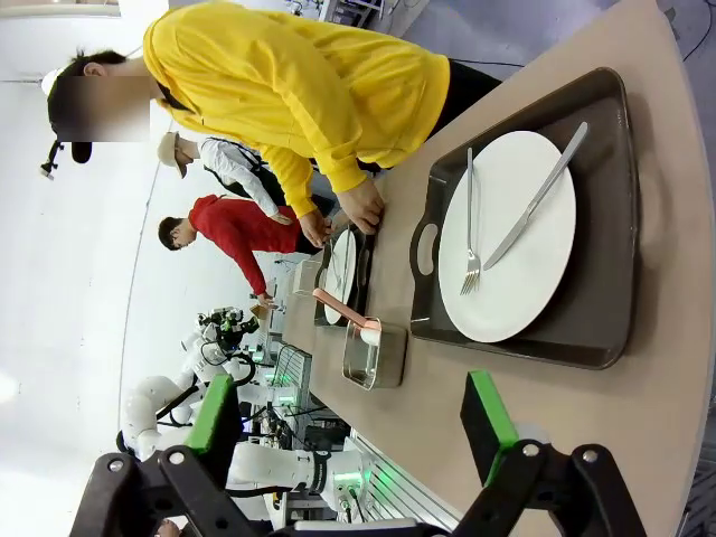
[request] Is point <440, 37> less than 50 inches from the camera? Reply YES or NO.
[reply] NO
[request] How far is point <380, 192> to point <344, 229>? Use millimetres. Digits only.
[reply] 277
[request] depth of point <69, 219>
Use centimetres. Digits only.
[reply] 352.9
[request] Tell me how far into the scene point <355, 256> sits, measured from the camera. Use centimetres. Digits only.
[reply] 100.3
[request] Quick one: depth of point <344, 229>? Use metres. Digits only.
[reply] 1.211
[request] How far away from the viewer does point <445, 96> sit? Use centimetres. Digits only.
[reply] 79.0
